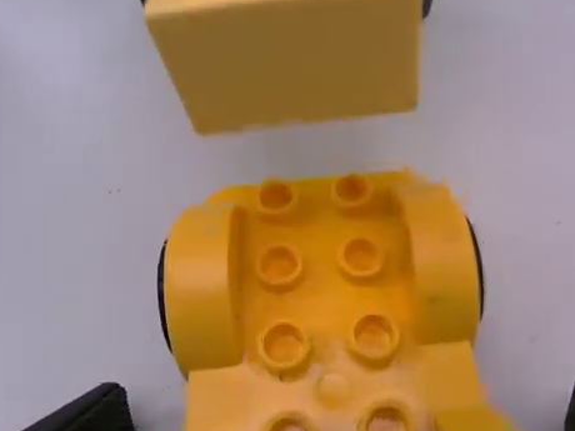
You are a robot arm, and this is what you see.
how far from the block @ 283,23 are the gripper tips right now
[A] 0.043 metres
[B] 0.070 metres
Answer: B
